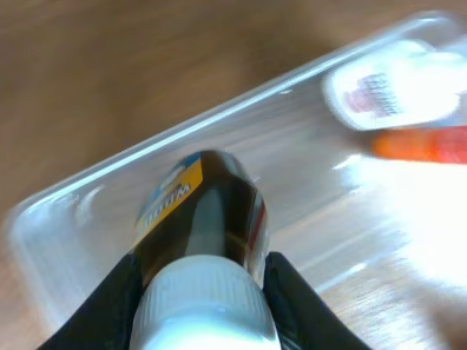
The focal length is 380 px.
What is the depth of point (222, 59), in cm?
33.9
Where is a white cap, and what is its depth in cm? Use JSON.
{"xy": [202, 310], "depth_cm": 7.1}
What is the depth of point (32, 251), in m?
0.315
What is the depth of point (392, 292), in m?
0.357
